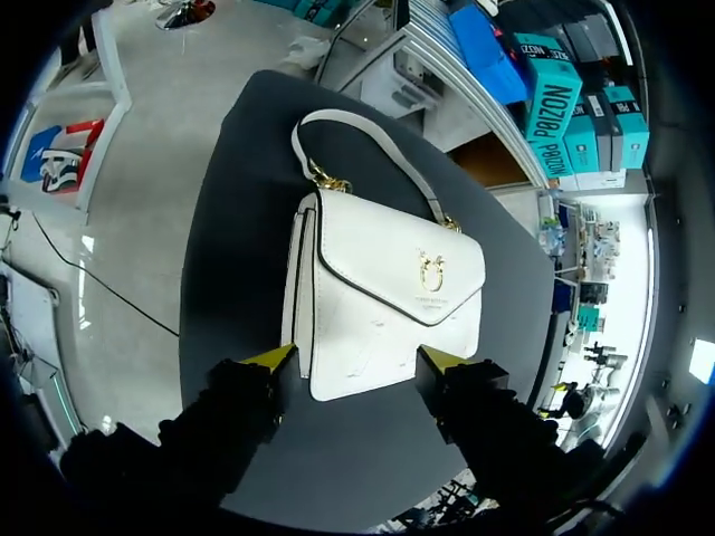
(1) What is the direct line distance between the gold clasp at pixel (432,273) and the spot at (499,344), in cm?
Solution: They're about 36.8cm apart.
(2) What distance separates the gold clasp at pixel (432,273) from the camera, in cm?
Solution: Roughly 17.8cm from the viewpoint.
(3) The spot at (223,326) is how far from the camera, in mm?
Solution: Around 148mm.
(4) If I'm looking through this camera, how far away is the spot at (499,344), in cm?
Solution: 41.0cm or so.
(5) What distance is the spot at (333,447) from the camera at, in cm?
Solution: The depth is 20.0cm.
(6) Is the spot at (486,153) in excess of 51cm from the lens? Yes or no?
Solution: yes
